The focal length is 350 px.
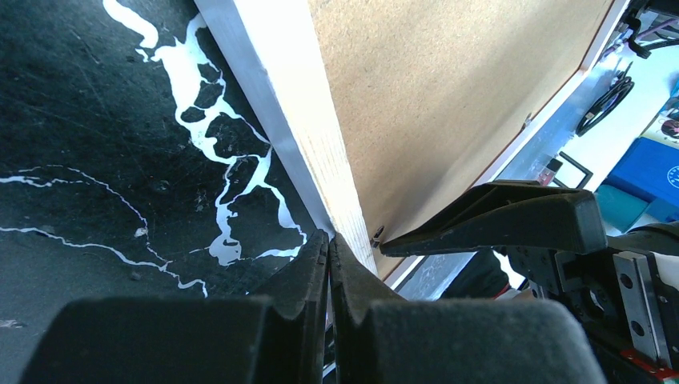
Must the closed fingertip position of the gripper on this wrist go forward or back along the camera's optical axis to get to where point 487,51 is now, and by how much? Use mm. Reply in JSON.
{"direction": "forward", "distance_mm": 24}

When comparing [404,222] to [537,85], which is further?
[537,85]

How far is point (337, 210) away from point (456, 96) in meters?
0.09

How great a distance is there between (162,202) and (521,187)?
16.5 cm

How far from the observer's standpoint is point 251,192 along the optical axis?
123mm

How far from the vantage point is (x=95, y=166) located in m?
0.08

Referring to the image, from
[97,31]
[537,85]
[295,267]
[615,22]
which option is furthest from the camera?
[615,22]

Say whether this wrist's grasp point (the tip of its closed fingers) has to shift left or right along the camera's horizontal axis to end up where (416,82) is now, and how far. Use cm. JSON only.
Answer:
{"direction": "right", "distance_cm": 3.7}

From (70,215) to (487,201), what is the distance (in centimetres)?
19.0

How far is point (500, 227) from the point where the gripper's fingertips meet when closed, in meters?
0.08

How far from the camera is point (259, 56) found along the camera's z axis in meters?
0.08

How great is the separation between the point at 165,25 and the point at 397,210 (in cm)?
16.2

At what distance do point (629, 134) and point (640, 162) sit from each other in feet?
0.66

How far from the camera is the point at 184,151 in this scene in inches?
3.70

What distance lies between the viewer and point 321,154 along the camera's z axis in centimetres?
10.8

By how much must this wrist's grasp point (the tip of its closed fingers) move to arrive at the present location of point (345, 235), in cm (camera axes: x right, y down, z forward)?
(0.8, 0.0, 0.2)

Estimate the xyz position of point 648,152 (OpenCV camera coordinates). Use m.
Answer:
(2.037, -0.279, 2.209)

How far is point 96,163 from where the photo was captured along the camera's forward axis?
0.08 meters

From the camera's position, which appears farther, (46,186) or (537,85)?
(537,85)

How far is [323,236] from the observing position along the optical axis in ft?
0.44

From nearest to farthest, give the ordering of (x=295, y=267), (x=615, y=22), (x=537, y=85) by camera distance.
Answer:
(x=295, y=267), (x=537, y=85), (x=615, y=22)

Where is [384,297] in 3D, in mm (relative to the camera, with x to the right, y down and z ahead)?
(12, 23, 80)

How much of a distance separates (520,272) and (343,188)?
152mm

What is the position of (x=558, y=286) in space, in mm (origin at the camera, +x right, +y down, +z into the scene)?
(118, 48, 179)

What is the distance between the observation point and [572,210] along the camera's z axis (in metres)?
0.13

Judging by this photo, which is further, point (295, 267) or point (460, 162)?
point (460, 162)

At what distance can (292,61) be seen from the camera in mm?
83
